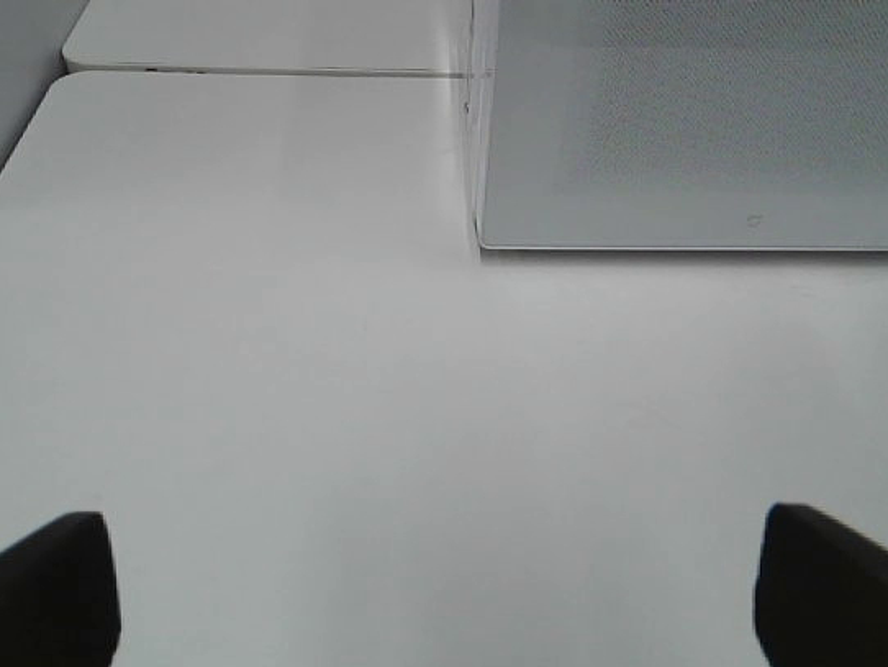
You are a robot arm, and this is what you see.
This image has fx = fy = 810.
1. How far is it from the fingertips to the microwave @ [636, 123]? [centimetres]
around 37.6 cm
